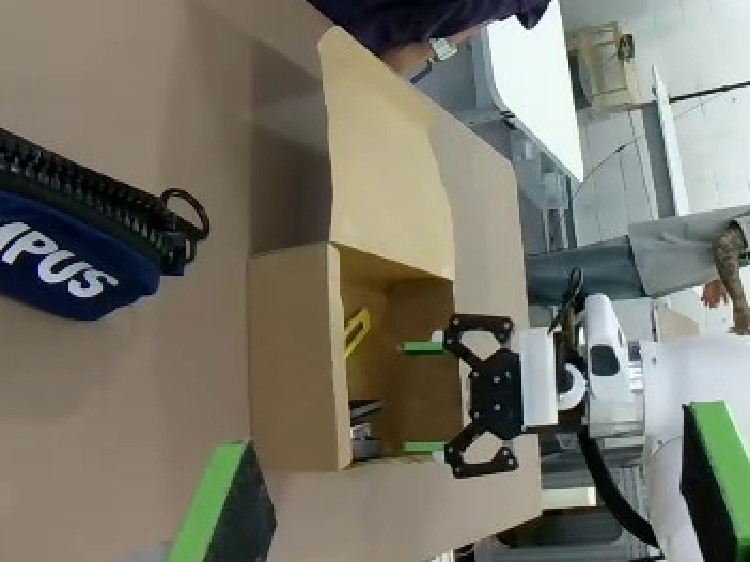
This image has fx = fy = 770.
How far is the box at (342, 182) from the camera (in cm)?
74.9
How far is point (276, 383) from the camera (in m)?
0.600
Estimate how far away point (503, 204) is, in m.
1.235
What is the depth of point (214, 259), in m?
0.599
